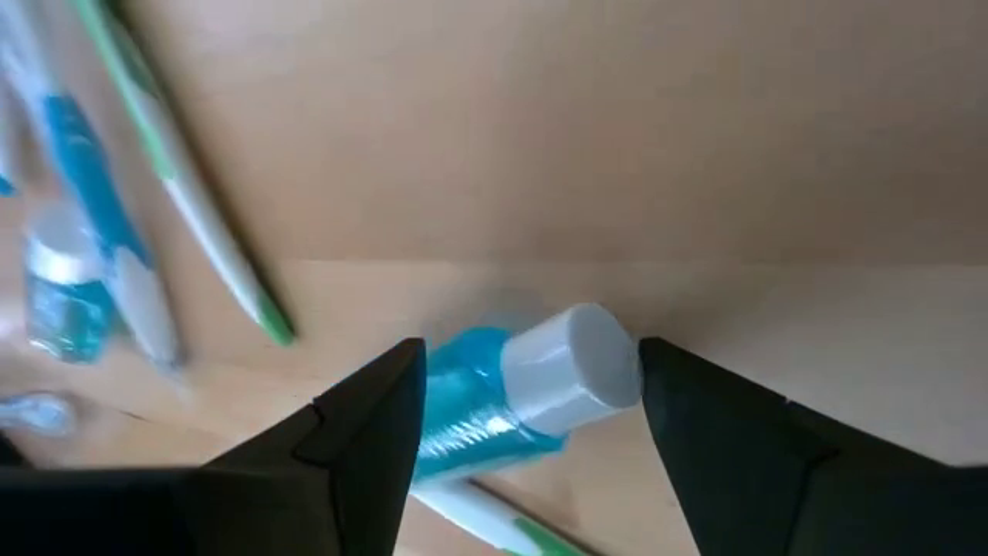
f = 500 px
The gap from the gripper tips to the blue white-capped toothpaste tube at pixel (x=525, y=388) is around 0.011 m.
